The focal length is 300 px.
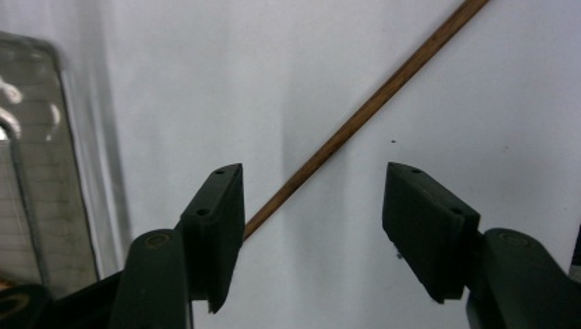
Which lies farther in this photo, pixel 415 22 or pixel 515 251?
pixel 415 22

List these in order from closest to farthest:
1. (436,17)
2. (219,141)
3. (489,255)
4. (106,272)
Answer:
(489,255) → (436,17) → (219,141) → (106,272)

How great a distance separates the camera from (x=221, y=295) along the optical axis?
7.1 centimetres

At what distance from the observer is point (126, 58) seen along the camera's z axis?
0.139m

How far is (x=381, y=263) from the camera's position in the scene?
14.4 cm

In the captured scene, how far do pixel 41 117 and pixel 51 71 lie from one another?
0.023 meters

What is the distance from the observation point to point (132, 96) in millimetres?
143

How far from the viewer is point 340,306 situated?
15.3 cm

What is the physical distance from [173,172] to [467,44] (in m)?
0.143

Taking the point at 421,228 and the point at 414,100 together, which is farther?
the point at 414,100

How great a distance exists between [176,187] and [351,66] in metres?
0.102

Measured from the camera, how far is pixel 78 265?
0.500 feet

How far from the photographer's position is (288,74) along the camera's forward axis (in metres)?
0.130

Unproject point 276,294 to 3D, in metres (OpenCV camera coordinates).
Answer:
(-0.008, 0.068, 0.157)

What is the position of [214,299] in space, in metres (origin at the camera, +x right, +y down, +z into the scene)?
(-0.018, 0.032, 0.071)

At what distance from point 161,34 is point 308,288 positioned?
0.464ft

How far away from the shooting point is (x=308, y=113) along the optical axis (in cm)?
13.3

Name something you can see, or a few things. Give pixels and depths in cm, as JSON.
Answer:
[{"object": "chopstick", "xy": [370, 104], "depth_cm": 12.8}]
